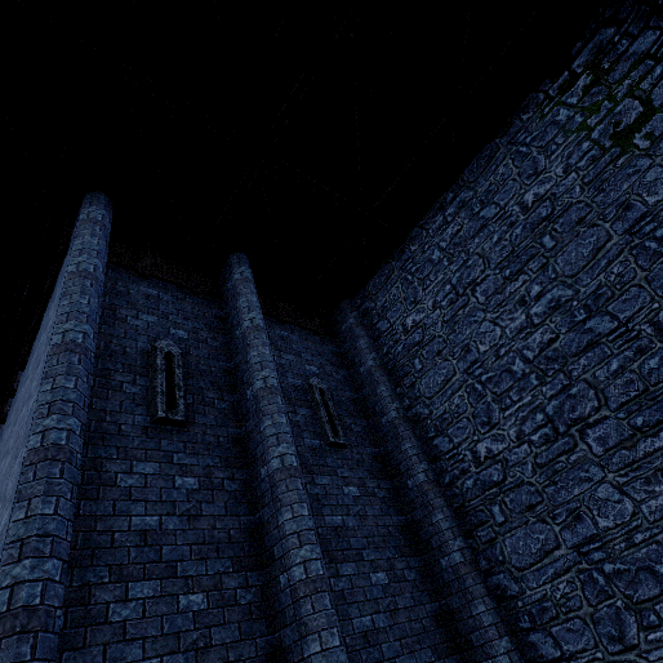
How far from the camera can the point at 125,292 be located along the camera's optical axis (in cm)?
758

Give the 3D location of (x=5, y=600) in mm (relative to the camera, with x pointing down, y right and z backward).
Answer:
(2193, -2656, -3228)

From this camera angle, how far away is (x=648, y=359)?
609 cm

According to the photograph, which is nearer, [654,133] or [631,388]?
[631,388]

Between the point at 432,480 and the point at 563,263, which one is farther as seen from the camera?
the point at 432,480

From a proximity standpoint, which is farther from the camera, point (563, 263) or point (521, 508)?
point (563, 263)

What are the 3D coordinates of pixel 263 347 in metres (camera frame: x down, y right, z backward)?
(0.31, -1.26, -7.57)

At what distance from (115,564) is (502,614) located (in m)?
5.90

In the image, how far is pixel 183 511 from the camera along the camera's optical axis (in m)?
5.40

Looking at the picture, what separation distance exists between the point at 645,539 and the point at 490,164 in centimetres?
752

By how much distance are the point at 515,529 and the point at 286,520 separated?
3941mm

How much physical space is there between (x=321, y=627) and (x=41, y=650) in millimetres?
2787

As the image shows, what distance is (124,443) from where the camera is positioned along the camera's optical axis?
219 inches

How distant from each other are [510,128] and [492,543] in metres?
8.38

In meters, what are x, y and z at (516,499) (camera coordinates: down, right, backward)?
(2.84, 3.10, -6.90)

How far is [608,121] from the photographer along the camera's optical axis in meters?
7.55

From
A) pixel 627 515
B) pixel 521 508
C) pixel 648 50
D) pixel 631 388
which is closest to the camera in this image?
pixel 627 515

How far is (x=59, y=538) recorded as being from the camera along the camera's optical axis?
371 cm

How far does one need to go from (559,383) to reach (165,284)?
757cm

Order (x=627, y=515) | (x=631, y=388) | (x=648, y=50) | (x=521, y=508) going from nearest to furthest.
(x=627, y=515) → (x=631, y=388) → (x=521, y=508) → (x=648, y=50)

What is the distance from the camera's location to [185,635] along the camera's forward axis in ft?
14.6

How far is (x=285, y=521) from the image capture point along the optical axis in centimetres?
545

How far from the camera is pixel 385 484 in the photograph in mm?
8314
